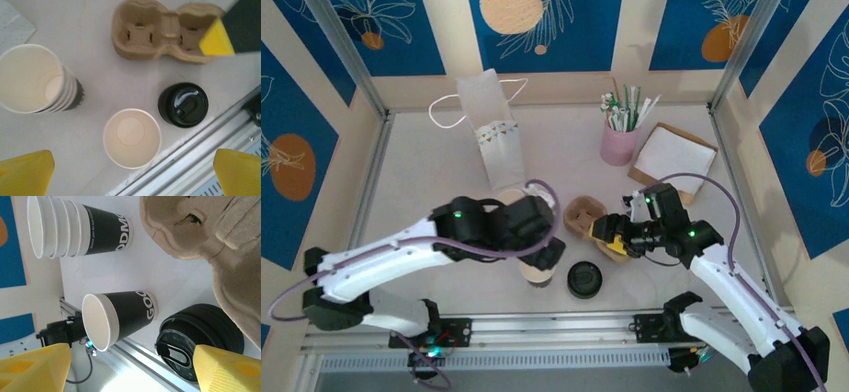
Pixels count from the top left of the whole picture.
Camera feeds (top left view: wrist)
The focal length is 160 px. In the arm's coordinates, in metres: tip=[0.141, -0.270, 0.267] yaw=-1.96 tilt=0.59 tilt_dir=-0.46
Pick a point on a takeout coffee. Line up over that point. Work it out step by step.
Takeout coffee: pixel (131, 138)
Going straight down, the gripper lands at: (128, 130)
Gap right in the picture: about 0.008 m
Gap up in the picture: about -0.016 m
Picture right, in the arm's axes = (cos(yaw), sin(yaw)) = (cos(-1.96), sin(-1.96)) = (-0.379, -0.925)
Picture up, in the arm's axes = (-sin(yaw), cos(yaw)) = (0.925, -0.379)
Move = gap right * picture right + gap up * picture up = 0.008 * (-0.379, -0.925) + (-0.016) * (0.925, -0.379) = (-0.018, -0.001) m
Goal = tip + move = (0.141, -0.270) + (-0.018, -0.001) = (0.123, -0.271) m
Distance to move = sqrt((-0.018)^2 + (-0.001)^2) = 0.018 m
Already lined up (within 0.02 m)? 0.018 < 0.02, so yes
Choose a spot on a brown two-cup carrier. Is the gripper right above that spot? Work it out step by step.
Brown two-cup carrier: pixel (163, 34)
Going straight down, the gripper lands at: (128, 130)
Gap right in the picture: about 0.064 m
Gap up in the picture: about 0.175 m
Picture right, in the arm's axes = (cos(yaw), sin(yaw)) = (cos(-1.96), sin(-1.96)) = (-0.379, -0.925)
Picture up, in the arm's axes = (-sin(yaw), cos(yaw)) = (0.925, -0.379)
Move = gap right * picture right + gap up * picture up = 0.064 * (-0.379, -0.925) + 0.175 * (0.925, -0.379) = (0.138, -0.126) m
Goal = tip + move = (0.141, -0.270) + (0.138, -0.126) = (0.279, -0.396) m
Distance to move = sqrt(0.138^2 + (-0.126)^2) = 0.187 m
Lined up (within 0.02 m)? 0.187 >= 0.02, so no
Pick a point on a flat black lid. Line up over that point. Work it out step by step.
Flat black lid: pixel (183, 104)
Going straight down, the gripper lands at: (128, 130)
Gap right in the picture: about 0.102 m
Gap up in the picture: about 0.049 m
Picture right, in the arm's axes = (cos(yaw), sin(yaw)) = (cos(-1.96), sin(-1.96)) = (-0.379, -0.925)
Picture up, in the arm's axes = (-sin(yaw), cos(yaw)) = (0.925, -0.379)
Move = gap right * picture right + gap up * picture up = 0.102 * (-0.379, -0.925) + 0.049 * (0.925, -0.379) = (0.007, -0.113) m
Goal = tip + move = (0.141, -0.270) + (0.007, -0.113) = (0.148, -0.383) m
Distance to move = sqrt(0.007^2 + (-0.113)^2) = 0.113 m
Already lined up (within 0.02 m)? 0.113 >= 0.02, so no
